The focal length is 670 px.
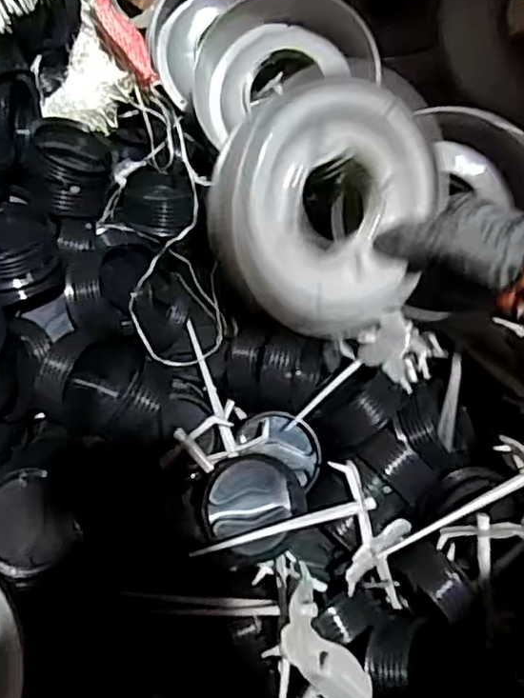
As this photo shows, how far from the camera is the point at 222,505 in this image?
453 millimetres

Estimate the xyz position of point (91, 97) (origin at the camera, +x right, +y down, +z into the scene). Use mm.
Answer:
(-139, -206, 529)

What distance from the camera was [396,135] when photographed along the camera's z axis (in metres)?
0.431

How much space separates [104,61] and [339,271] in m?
0.269

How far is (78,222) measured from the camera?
522 mm

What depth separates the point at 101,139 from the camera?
53.7 centimetres

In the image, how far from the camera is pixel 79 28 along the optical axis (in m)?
0.521

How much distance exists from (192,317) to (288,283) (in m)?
0.120

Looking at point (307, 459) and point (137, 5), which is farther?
point (137, 5)

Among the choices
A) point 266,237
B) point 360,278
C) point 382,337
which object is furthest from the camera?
point 382,337

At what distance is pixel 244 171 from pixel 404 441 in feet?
0.757

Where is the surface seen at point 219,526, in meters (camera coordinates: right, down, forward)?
(-0.029, 0.119, 0.457)

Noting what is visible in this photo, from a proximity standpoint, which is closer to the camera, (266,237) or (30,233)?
(266,237)

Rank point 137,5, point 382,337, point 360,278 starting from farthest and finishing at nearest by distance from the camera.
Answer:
point 137,5 → point 382,337 → point 360,278

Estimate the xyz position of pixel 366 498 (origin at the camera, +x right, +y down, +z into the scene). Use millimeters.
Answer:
(71, 102, 466)

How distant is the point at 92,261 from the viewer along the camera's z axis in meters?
0.456

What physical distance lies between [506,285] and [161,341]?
0.253 meters

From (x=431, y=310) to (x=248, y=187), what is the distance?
22.0 centimetres

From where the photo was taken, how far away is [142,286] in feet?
1.676

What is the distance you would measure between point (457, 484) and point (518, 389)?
0.297 ft

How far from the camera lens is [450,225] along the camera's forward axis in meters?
0.425

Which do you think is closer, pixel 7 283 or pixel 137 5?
pixel 7 283

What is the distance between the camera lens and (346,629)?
469 millimetres
